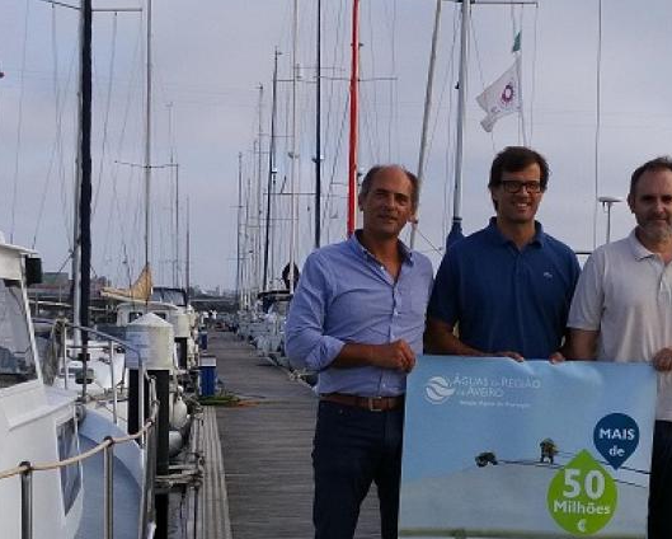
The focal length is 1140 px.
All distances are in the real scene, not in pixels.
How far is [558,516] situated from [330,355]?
1057 mm

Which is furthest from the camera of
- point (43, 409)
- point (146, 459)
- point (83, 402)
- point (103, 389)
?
point (103, 389)

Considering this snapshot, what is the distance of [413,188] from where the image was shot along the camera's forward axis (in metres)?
4.14

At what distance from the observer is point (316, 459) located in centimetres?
409

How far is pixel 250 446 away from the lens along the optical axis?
1410 centimetres

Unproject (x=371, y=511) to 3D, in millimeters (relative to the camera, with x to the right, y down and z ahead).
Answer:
(303, 2075, 9676)

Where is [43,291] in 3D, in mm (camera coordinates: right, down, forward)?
(-6769, 536, 27064)

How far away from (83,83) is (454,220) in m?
5.15

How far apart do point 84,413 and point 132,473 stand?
2.73 ft

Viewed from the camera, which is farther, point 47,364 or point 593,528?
point 47,364

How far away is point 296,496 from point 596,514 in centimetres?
655

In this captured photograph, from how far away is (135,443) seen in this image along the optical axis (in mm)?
8588

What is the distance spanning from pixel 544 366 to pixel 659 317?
0.51 m

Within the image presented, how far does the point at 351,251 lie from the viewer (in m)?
4.09

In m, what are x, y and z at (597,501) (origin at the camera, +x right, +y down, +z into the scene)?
(0.96, 0.85, 4.10)

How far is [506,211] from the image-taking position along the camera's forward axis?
13.8ft

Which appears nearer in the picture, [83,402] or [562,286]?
[562,286]

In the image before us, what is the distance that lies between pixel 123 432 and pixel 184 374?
33.5 feet

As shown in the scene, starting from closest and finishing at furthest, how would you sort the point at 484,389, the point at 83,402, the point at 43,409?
the point at 484,389
the point at 43,409
the point at 83,402

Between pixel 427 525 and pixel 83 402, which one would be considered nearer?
pixel 427 525

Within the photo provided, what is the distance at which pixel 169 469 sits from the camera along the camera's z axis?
10.1m

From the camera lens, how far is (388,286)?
4047mm

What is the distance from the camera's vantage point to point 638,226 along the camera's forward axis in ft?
14.1
